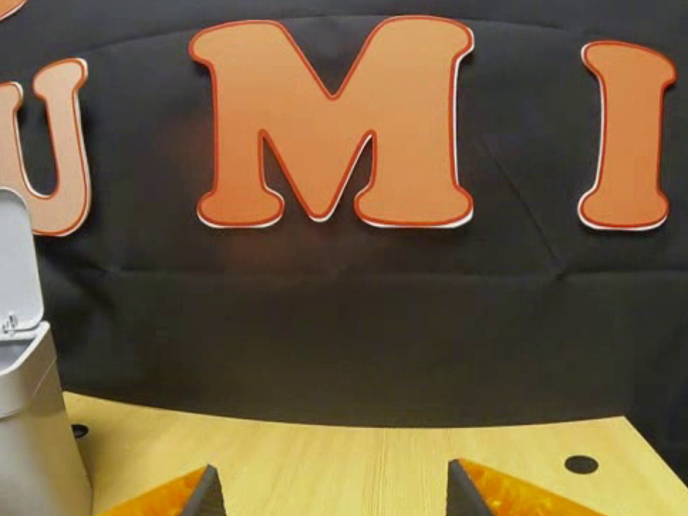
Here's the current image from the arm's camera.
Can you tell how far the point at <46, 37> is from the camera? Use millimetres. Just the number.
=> 547
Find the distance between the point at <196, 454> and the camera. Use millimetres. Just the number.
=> 611
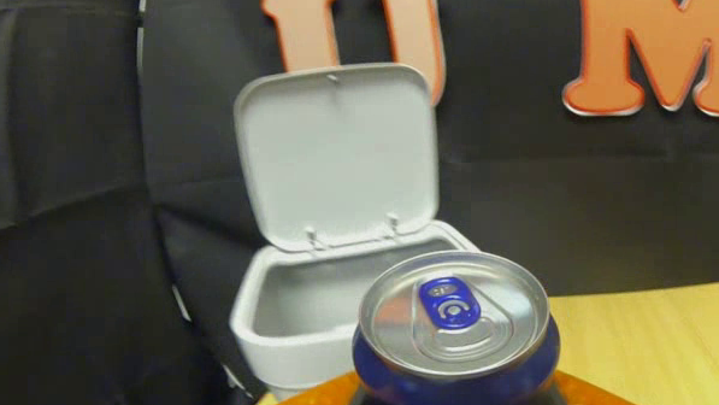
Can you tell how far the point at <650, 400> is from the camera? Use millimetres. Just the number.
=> 350
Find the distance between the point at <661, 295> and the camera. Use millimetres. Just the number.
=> 520
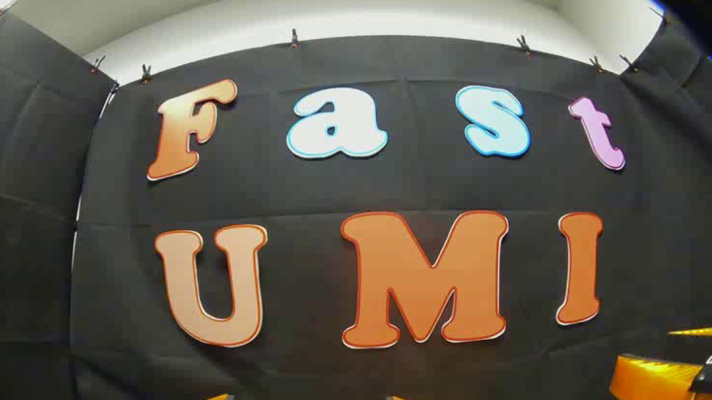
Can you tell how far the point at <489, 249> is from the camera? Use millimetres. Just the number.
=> 658
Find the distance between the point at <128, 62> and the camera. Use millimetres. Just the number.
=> 1083
